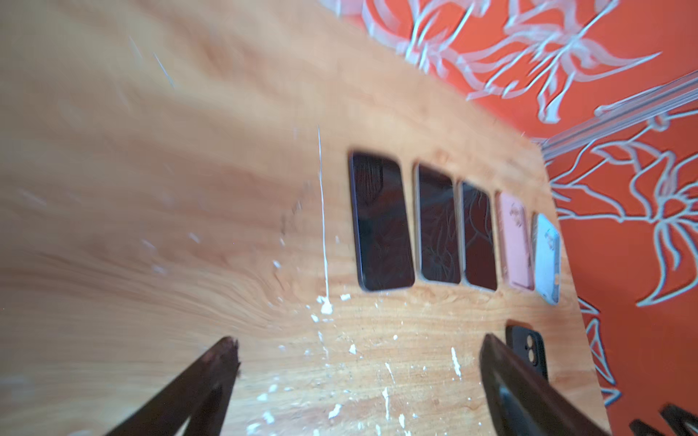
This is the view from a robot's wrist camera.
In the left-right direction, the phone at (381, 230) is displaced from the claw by 3 centimeters right.
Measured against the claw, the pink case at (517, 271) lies right.
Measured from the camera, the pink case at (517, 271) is 39 centimeters away.
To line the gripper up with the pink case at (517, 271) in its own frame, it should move 27 centimeters right and 17 centimeters down.
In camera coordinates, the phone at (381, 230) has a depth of 27 centimeters.
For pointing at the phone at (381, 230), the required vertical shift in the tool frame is down.
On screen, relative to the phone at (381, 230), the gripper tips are lower.
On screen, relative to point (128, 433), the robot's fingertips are higher.
